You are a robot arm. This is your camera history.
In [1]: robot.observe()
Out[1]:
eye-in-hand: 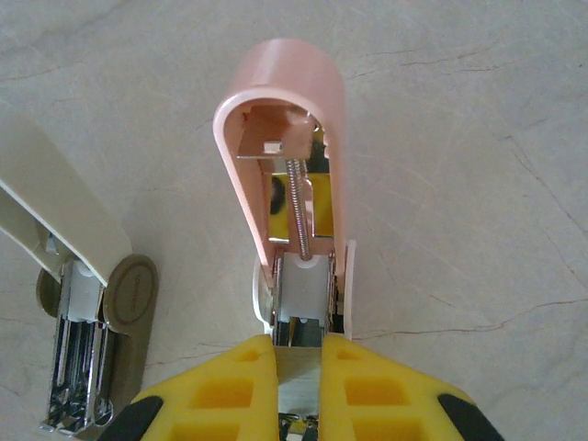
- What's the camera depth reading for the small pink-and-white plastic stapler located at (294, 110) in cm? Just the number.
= 6.3
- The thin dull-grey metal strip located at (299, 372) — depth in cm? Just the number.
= 8.8
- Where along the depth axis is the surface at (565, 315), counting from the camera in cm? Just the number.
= 10.5
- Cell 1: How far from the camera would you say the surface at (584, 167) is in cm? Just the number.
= 10.8
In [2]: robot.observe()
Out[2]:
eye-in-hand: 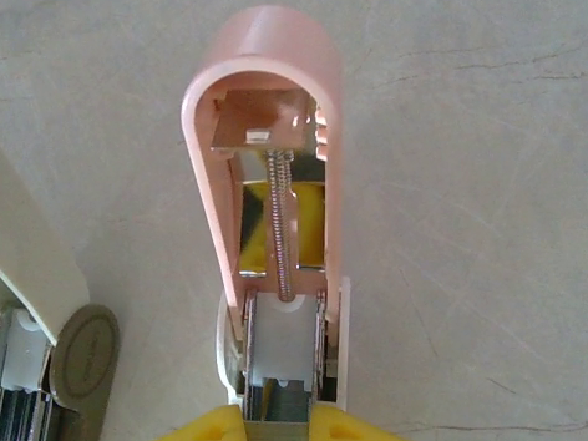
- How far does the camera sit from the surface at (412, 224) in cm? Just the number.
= 12.4
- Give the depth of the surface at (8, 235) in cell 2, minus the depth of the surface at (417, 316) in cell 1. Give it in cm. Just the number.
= -2.5
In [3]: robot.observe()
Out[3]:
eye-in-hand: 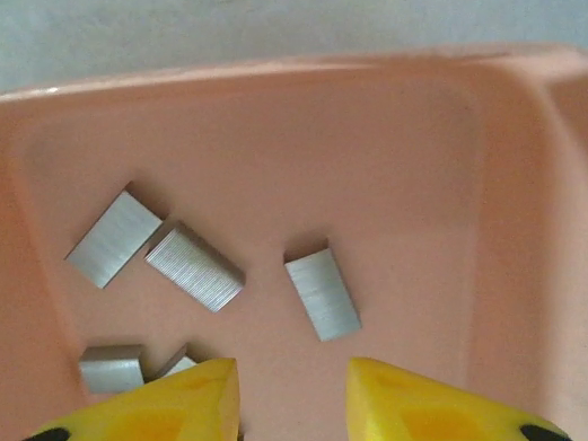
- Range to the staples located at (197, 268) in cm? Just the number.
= 11.3
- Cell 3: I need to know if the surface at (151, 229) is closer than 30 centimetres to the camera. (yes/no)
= Yes.
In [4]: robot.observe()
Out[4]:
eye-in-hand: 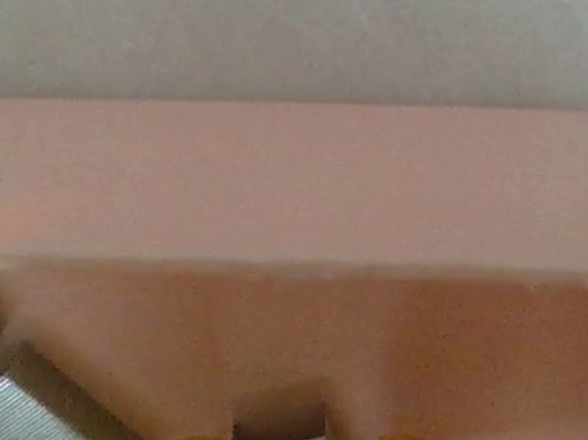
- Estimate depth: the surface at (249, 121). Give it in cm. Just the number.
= 6.7
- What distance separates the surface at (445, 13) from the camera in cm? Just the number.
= 7.4
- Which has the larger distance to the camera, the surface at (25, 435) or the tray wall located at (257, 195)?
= surface at (25, 435)
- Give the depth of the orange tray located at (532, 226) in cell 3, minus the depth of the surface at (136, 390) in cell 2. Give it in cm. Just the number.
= -3.3
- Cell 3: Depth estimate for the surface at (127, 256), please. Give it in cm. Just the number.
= 11.1
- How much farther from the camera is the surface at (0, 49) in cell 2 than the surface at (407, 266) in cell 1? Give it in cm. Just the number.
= 4.3
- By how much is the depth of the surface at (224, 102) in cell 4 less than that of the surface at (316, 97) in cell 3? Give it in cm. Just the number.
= 2.7
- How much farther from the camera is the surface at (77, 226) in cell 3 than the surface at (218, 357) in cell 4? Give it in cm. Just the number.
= 2.1
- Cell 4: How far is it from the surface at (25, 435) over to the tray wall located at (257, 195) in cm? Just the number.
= 6.2
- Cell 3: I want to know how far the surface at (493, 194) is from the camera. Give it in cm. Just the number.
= 10.7
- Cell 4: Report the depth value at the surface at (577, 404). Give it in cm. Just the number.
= 9.5
